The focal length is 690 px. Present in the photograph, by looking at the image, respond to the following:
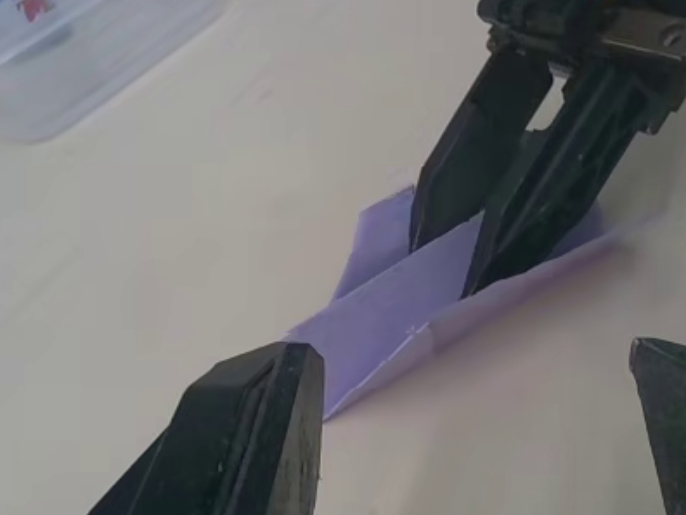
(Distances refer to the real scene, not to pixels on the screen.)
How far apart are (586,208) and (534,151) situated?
22 mm

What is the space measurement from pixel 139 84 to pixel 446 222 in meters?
0.384

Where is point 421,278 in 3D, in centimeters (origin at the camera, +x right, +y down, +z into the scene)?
(2.3, 0.6, 20.2)

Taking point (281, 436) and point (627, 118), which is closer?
point (281, 436)

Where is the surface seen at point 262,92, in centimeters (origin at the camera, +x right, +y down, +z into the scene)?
(-4.8, -10.0, 43.3)

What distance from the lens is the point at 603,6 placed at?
17.3cm

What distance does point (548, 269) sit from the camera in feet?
0.683

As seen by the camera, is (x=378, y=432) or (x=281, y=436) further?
(x=378, y=432)

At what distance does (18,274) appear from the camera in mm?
373

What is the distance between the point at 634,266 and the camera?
0.208m

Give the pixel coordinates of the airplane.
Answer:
(414, 295)

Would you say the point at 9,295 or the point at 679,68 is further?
the point at 9,295

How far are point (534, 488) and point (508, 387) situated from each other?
0.109ft

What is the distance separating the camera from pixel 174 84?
0.508 m

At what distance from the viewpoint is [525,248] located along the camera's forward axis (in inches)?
7.43

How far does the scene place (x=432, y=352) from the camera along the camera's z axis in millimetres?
212

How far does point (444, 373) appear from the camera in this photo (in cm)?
20.9

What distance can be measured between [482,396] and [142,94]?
39.9 cm
